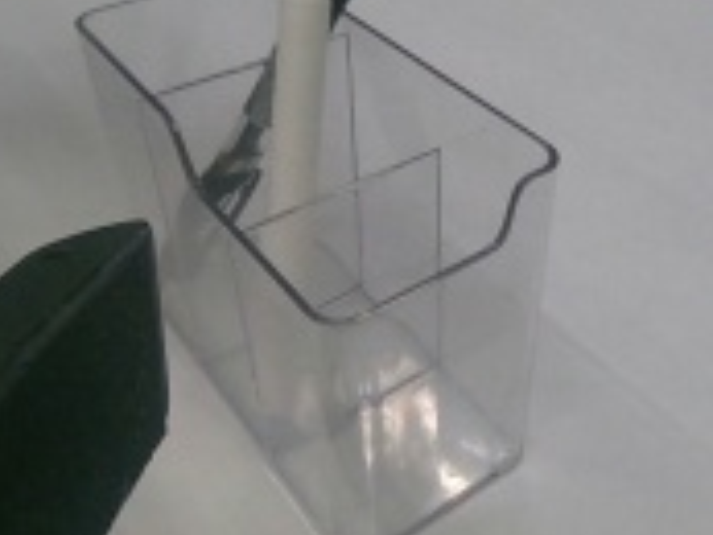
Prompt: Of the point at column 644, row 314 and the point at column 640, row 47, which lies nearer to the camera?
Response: The point at column 644, row 314.

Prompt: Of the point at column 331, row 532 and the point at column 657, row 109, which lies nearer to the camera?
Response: The point at column 331, row 532.

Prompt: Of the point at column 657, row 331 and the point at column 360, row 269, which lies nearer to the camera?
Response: The point at column 360, row 269.

